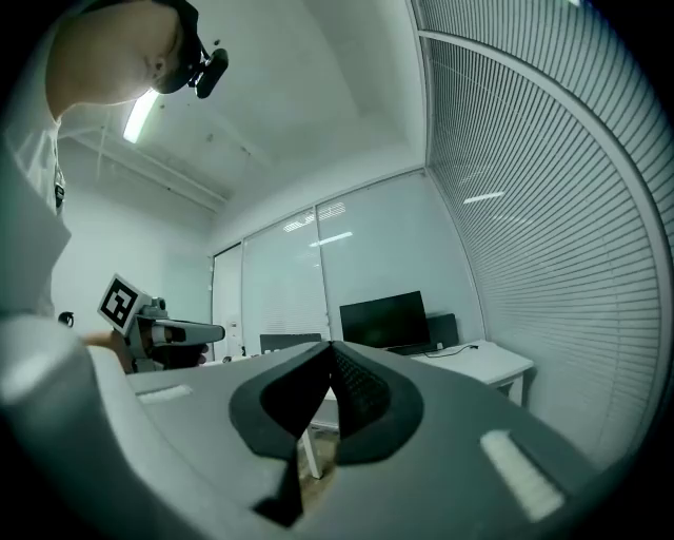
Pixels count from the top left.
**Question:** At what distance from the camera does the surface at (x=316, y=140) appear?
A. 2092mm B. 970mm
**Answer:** A. 2092mm

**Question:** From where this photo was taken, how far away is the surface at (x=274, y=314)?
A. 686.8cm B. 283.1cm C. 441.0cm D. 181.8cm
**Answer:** D. 181.8cm

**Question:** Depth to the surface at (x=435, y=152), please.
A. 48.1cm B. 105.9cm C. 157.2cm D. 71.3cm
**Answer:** B. 105.9cm

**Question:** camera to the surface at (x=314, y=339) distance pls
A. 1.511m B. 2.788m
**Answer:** A. 1.511m

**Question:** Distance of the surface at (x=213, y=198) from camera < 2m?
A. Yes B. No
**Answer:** B. No

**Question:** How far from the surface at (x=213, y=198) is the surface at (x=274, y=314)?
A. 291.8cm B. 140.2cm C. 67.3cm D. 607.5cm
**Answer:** A. 291.8cm

